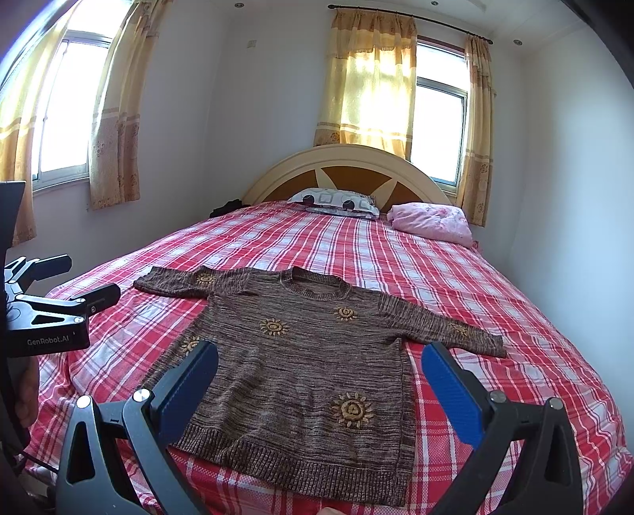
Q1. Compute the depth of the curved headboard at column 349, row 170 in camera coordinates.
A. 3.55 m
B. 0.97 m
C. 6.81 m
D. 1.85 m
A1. D. 1.85 m

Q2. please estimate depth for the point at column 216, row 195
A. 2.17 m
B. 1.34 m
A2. A. 2.17 m

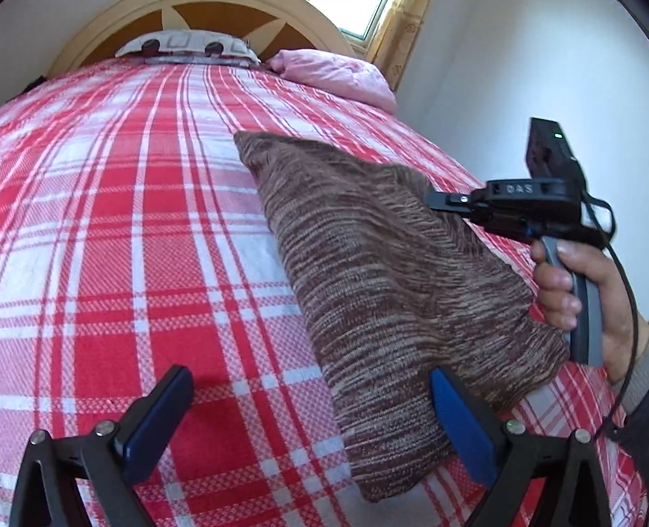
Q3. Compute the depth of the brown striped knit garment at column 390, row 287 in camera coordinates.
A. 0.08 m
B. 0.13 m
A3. B. 0.13 m

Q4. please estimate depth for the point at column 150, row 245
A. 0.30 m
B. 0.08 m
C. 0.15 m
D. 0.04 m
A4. C. 0.15 m

